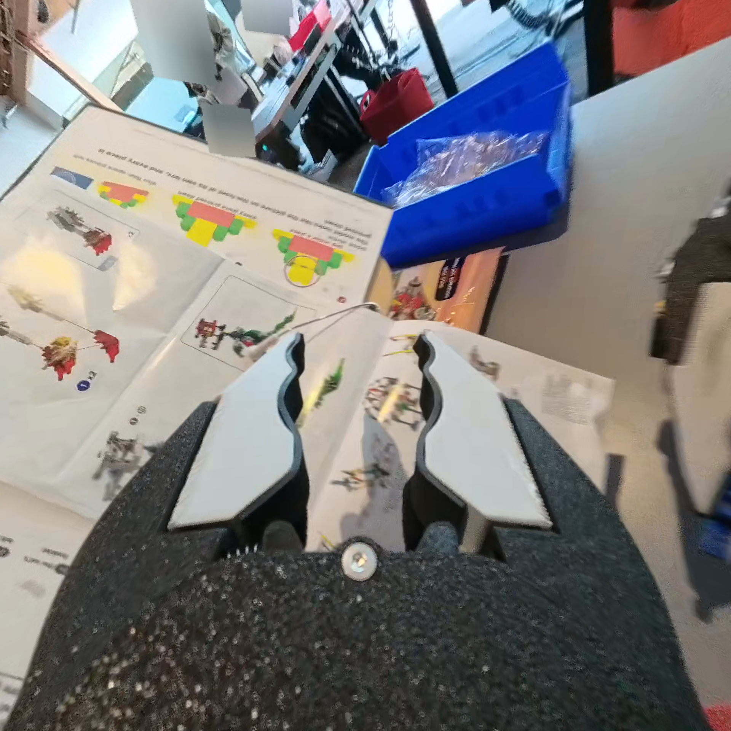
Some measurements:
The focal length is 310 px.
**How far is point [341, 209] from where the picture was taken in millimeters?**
From where the picture was taken, point [341, 209] is about 271 mm away.

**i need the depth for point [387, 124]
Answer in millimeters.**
The distance between the lens and point [387, 124] is 2289 mm.

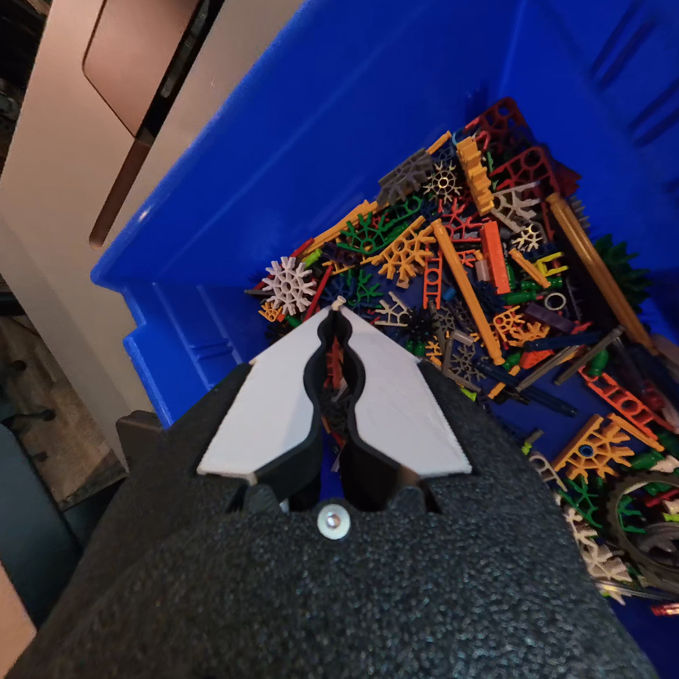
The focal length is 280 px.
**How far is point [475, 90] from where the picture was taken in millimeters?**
From where the picture was taken, point [475, 90] is about 134 mm away.

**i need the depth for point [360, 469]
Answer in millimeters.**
The distance between the lens and point [360, 469] is 73 mm.

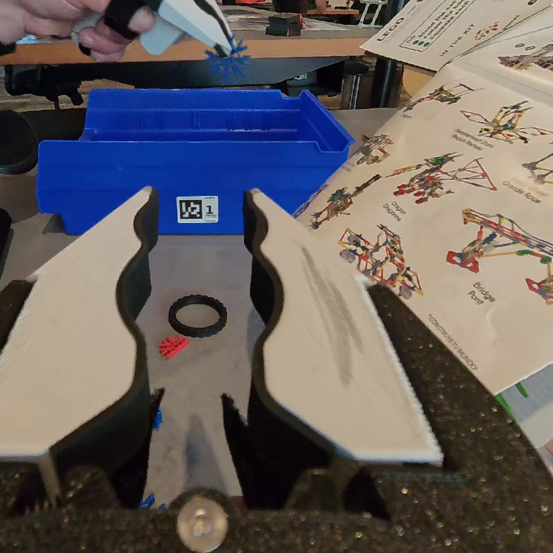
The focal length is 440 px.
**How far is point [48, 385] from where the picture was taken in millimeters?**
From where the picture was taken, point [48, 385] is about 69 mm away.

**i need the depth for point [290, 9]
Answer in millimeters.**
The distance between the lens and point [290, 9] is 2416 mm.

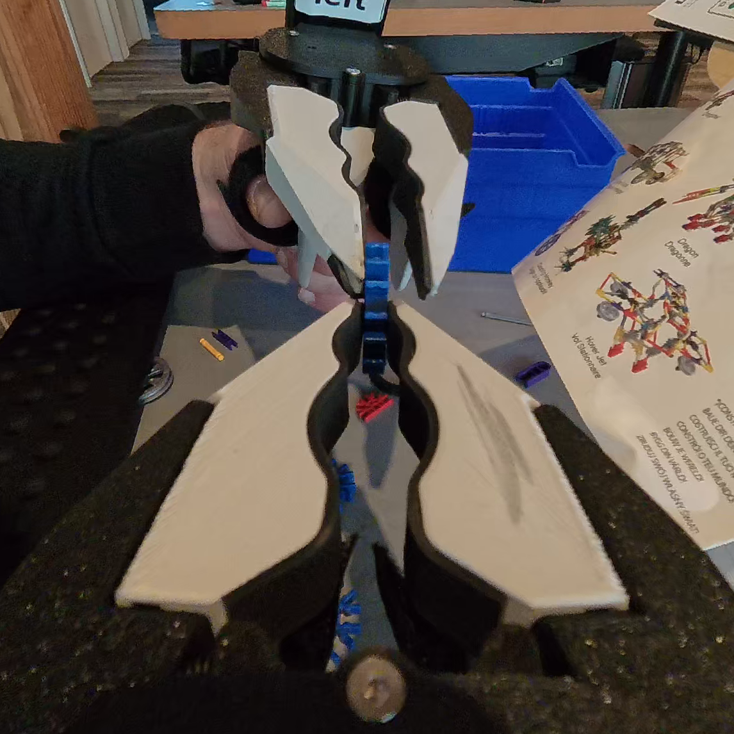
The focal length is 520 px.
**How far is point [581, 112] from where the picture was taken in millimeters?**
From where the picture was taken, point [581, 112] is about 421 mm away.

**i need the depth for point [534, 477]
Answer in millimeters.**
The distance between the lens and point [534, 477] is 80 mm.

